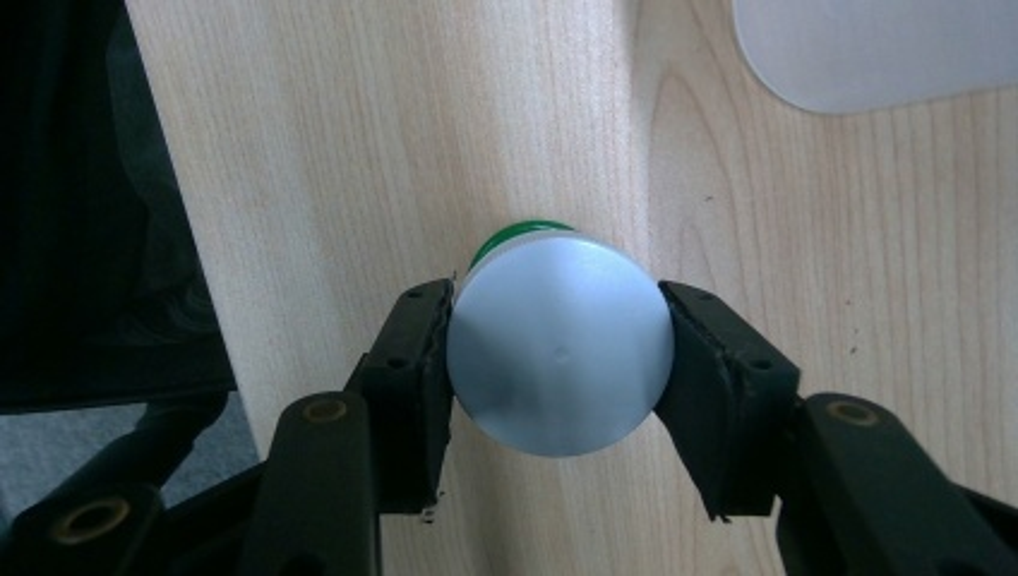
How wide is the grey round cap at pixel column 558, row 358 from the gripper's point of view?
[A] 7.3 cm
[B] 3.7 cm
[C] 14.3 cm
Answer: [B] 3.7 cm
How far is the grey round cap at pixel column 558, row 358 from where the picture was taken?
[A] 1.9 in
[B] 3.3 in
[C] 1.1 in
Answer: [B] 3.3 in
